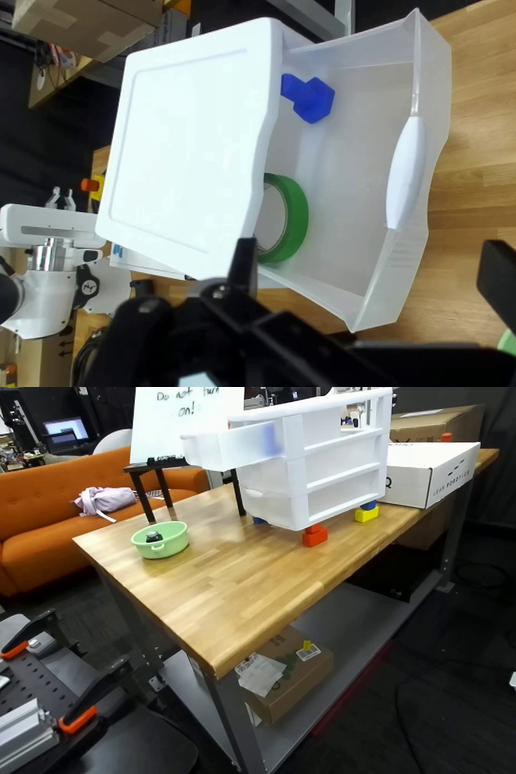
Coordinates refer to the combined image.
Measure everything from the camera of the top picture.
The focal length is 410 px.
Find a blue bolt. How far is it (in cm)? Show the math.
Pixel: (310, 99)
Edge pixels: (303, 120), (309, 80)
Apparent size = √((309 - 303)² + (120 - 80)²) = 40 px
Real size ≈ 4.4 cm
Distance from the camera = focal length · real size / apparent size = 410 · 4.4 / 40 = 45.1 cm
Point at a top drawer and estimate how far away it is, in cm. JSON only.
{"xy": [362, 167], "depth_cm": 42.7}
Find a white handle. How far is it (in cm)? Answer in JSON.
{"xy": [406, 173], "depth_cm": 31.0}
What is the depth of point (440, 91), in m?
0.352
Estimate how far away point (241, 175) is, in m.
0.419
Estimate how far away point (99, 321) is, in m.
1.312
